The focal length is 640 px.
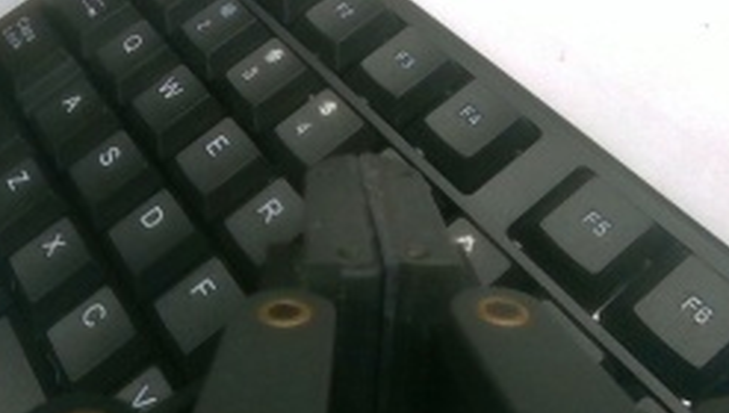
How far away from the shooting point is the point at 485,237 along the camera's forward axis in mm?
113

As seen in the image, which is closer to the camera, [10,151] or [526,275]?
[526,275]

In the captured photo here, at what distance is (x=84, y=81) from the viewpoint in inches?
5.53

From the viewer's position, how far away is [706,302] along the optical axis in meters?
0.104

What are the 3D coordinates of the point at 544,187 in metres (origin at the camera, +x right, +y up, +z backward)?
(0.032, 0.004, -0.118)

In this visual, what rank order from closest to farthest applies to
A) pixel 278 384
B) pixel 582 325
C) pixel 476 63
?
pixel 278 384 → pixel 582 325 → pixel 476 63

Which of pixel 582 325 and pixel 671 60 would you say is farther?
pixel 671 60

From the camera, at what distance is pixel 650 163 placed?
0.461ft

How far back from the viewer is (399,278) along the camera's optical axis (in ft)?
0.241

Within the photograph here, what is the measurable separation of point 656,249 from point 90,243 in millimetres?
103

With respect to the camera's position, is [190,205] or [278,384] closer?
[278,384]

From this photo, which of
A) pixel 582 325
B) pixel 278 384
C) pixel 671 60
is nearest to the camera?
pixel 278 384

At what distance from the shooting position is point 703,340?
0.333 ft

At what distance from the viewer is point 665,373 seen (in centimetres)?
10.3

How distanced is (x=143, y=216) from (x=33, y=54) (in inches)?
2.28

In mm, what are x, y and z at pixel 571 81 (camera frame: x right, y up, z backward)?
(47, 29, -151)

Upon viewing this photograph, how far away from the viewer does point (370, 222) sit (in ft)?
0.266

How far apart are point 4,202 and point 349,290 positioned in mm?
92

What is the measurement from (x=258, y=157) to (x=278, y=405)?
76 millimetres

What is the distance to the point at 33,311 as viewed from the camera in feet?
0.385

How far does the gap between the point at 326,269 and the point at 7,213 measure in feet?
0.289

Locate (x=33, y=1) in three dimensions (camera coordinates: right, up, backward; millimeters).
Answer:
(-86, 53, -156)

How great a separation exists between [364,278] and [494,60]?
98 millimetres
